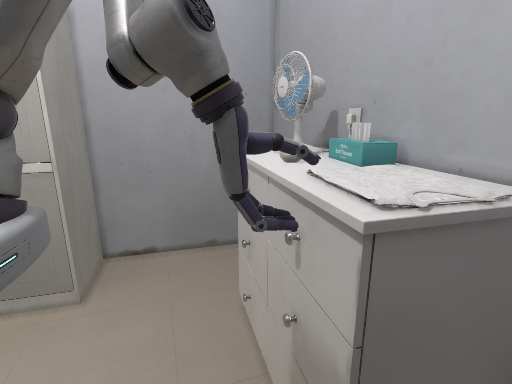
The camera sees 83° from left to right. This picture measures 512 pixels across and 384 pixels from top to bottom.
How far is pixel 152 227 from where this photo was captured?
2098mm

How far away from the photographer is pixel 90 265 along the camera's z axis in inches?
69.67

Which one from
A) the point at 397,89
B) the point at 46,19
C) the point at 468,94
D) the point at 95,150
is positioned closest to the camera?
the point at 46,19

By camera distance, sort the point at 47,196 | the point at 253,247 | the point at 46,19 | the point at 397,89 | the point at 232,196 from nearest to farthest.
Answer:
the point at 232,196
the point at 46,19
the point at 397,89
the point at 253,247
the point at 47,196

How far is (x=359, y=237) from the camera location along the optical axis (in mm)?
460

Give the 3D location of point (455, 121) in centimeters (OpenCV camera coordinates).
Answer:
(52.2, -18.4, 76.2)

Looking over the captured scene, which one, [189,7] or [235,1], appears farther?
[235,1]

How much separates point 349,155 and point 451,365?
0.602m

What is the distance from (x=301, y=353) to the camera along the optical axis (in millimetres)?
734

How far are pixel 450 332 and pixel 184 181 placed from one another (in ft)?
5.884

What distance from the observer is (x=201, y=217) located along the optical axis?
2177 millimetres

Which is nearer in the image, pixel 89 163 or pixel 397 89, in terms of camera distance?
pixel 397 89

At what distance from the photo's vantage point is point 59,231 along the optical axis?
1447 millimetres

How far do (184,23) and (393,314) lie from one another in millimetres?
534

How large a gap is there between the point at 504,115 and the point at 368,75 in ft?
1.732

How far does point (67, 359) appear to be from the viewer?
120.4cm

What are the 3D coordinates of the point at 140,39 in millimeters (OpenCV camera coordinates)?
(-119, -157, 301)

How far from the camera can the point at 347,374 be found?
52.4 cm

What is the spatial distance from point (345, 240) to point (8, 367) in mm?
1462

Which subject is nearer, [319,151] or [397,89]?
[397,89]

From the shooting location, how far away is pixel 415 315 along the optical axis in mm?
520

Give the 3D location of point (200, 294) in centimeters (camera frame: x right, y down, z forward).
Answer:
(-31.3, 57.9, 164.4)

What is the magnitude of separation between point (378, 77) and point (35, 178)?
154.4cm
